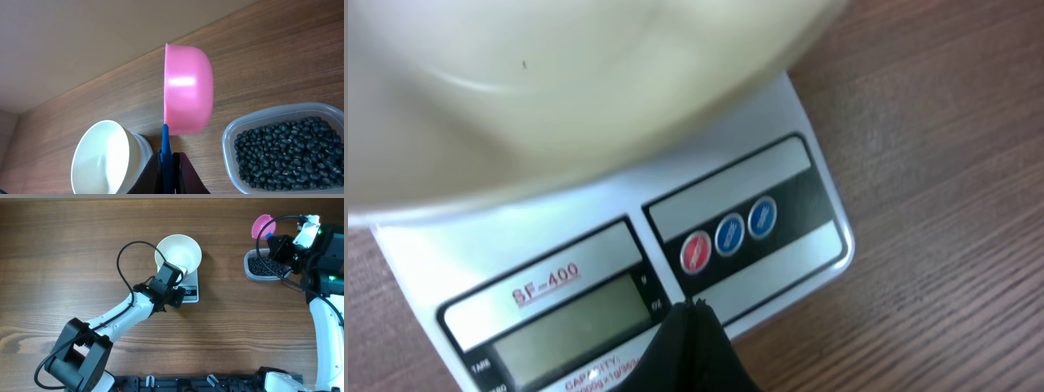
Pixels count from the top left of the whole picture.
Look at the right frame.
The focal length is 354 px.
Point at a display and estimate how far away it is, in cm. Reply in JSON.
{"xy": [555, 333], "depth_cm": 12.0}
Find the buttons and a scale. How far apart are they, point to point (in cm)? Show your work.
Buttons: pixel (728, 235), depth ≈ 13.3 cm
Scale: pixel (816, 218), depth ≈ 14.0 cm
Offset across the image ≈ 3.6 cm
Depth offset = 14.0 - 13.3 = 0.7 cm
Total distance = sqrt(offset across the image^2 + depth offset^2) = sqrt(3.6^2 + 0.7^2) = 3.7 cm
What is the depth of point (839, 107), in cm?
16.7
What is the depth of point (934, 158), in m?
0.175
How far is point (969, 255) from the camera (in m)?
0.177
